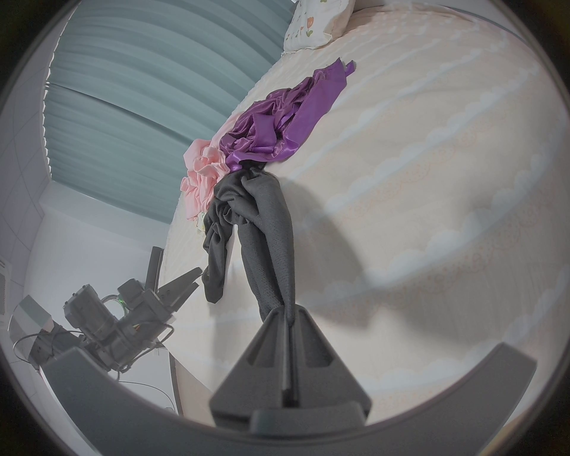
I want to know how far the surface at 344,307 is from the camera. No need to be exact. Tell me briefly. -> I'd say 108 mm.
Quick one: depth of the surface at 375,161? No need to be exact. Tell me briefly. -> Looks like 124 mm.
Please verify whether the lens is less than 1000 mm from the surface at 191,234. -> yes
Between the surface at 377,198 and the surface at 157,206, what's closest to the camera? Tell me briefly. -> the surface at 377,198
